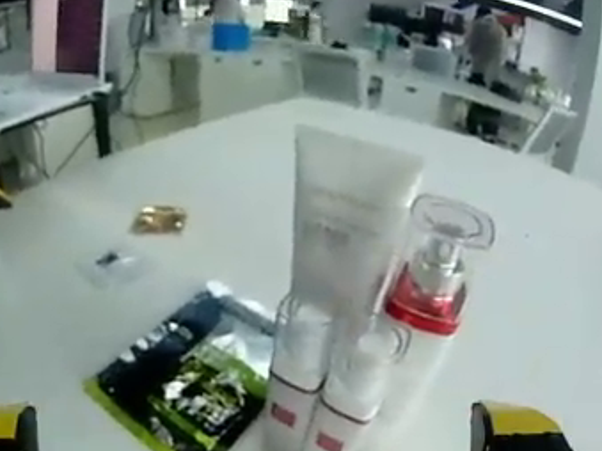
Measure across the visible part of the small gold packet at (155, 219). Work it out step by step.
Physical span ≈ 7.0 cm
Opposite edges: (131, 220), (185, 218)
Span in pixels = sqrt((185 - 131)^2 + (220 - 218)^2) = 54 px
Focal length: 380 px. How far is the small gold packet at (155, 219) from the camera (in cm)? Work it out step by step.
Depth = focal length * physical span / span in pixels = 380 * 7.0 / 54 = 49.3 cm
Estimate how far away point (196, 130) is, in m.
0.808
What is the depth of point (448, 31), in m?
3.680
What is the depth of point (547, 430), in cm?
6.8
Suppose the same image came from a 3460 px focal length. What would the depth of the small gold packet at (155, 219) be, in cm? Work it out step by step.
Depth = focal length * physical span / span in pixels = 3460 * 7.0 / 54 = 448.5 cm
